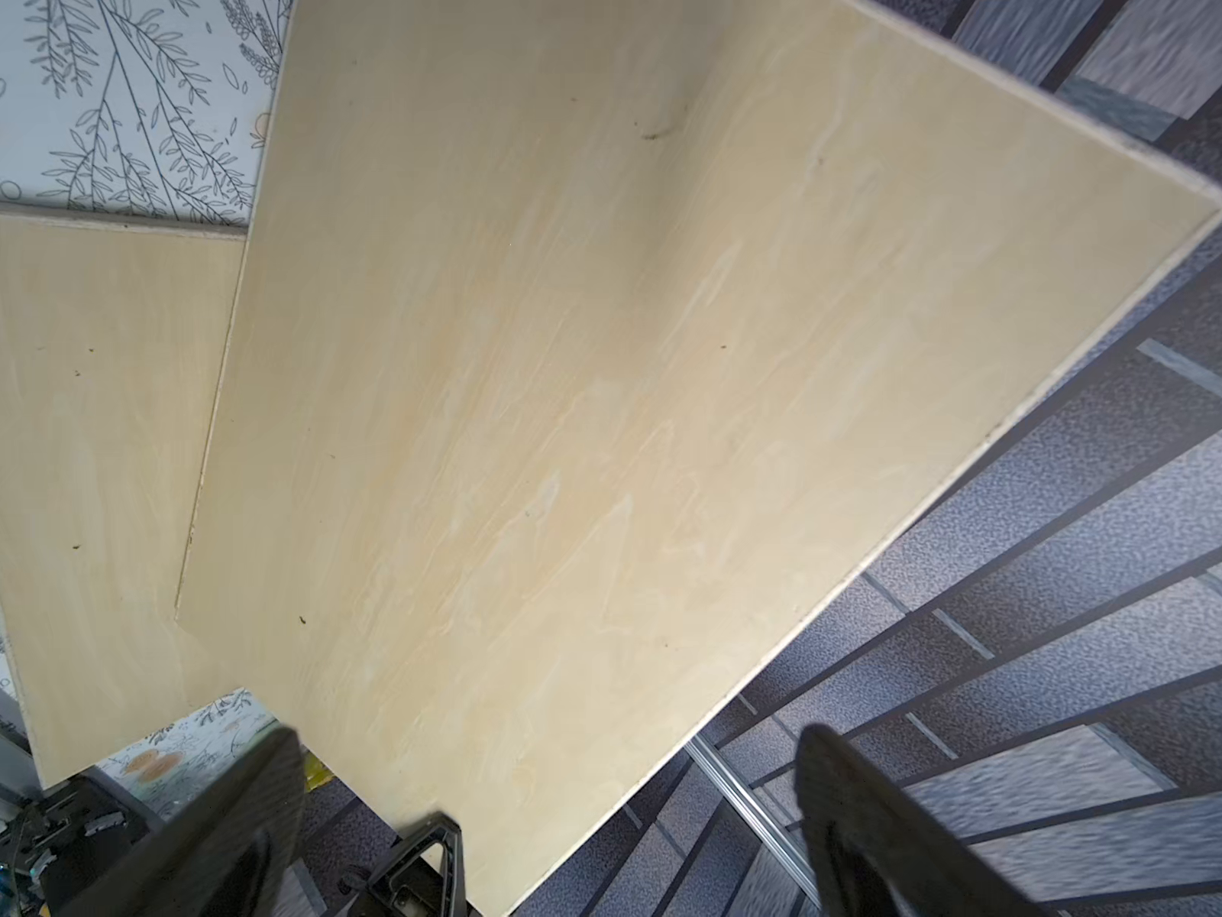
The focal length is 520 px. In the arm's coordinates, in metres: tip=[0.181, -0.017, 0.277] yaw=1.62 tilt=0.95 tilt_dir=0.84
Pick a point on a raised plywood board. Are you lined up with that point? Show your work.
Raised plywood board: at (596, 445)
Spot straight below the gripper: (28, 122)
Gap right in the picture ≈ 0.084 m
Gap up in the picture ≈ -0.068 m
Picture right, in the arm's axes = (cos(yaw), sin(yaw)) = (cos(1.62), sin(1.62)) = (-0.049, 0.999)
Picture up, in the arm's axes = (-sin(yaw), cos(yaw)) = (-0.999, -0.049)
Move = gap right × picture right + gap up × picture up = 0.084 × (-0.049, 0.999) + (-0.068) × (-0.999, -0.049) = (0.064, 0.087) m
Target = tip + move = (0.181, -0.017) + (0.064, 0.087) = (0.245, 0.070) m
Length of the move = √(0.064² + 0.087²) = 0.108 m
Lined up (within 0.02 m)? 0.108 ≥ 0.02, so no
